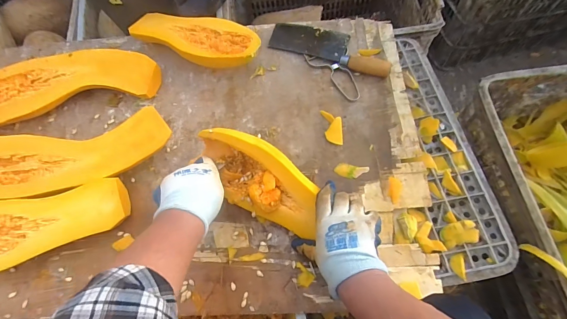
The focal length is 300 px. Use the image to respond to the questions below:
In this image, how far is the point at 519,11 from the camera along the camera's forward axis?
77.2cm

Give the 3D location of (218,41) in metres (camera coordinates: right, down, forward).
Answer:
(-0.137, -0.249, 0.637)

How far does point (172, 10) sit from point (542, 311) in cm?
97.9

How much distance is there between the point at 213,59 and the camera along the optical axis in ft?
1.955

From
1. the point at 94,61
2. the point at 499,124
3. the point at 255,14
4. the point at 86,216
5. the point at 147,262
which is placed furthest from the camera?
the point at 255,14

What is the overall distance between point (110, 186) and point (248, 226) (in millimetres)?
249

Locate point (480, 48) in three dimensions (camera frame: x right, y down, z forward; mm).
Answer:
(582, -330, 893)

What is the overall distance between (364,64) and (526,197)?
0.378m

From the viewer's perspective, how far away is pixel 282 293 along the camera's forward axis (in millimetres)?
470

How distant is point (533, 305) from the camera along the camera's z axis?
21.84 inches

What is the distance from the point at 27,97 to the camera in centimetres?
63.3

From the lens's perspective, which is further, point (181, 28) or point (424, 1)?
point (424, 1)

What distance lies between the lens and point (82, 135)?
64.4 cm

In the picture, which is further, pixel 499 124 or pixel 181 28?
pixel 181 28

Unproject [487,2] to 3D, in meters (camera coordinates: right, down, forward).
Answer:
(0.503, -0.388, 0.746)

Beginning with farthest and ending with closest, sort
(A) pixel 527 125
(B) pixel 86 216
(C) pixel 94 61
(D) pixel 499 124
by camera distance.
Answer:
(A) pixel 527 125, (C) pixel 94 61, (D) pixel 499 124, (B) pixel 86 216

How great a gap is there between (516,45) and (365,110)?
66.8cm

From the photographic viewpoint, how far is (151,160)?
59.6 centimetres

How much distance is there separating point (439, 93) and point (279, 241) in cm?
45.3

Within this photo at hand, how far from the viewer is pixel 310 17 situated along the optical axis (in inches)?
36.38

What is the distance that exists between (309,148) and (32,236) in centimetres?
50.5

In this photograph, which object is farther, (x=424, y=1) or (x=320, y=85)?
(x=424, y=1)

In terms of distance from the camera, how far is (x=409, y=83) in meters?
0.649
